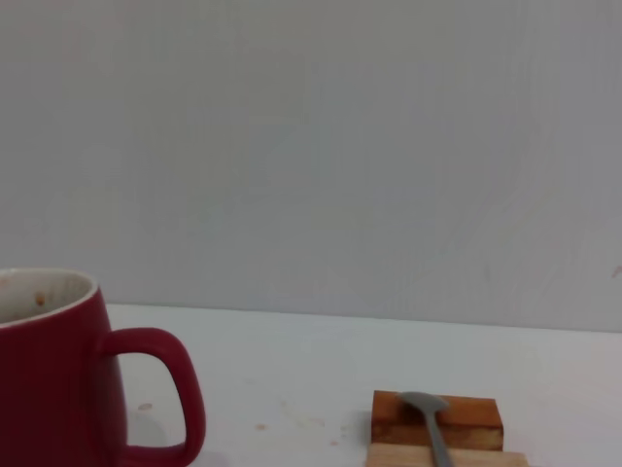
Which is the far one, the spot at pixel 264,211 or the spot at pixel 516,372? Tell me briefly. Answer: The spot at pixel 264,211 is the farther one.
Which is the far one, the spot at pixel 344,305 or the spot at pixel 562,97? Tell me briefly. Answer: The spot at pixel 344,305 is the farther one.
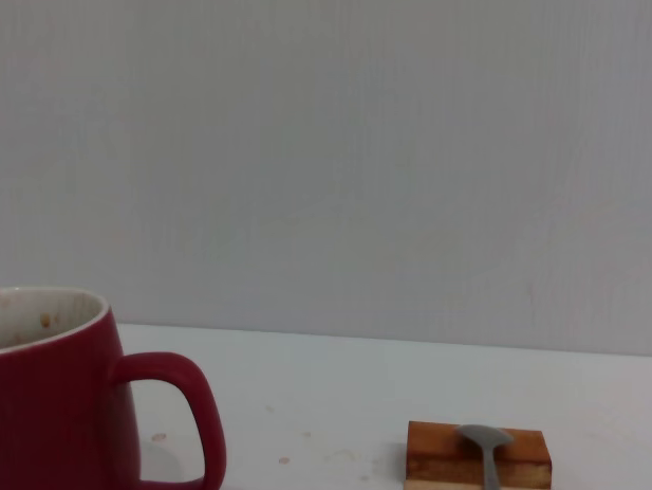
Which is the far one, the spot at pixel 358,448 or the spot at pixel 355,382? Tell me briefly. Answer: The spot at pixel 355,382 is the farther one.
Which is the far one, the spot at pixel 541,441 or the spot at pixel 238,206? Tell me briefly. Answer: The spot at pixel 238,206 is the farther one.
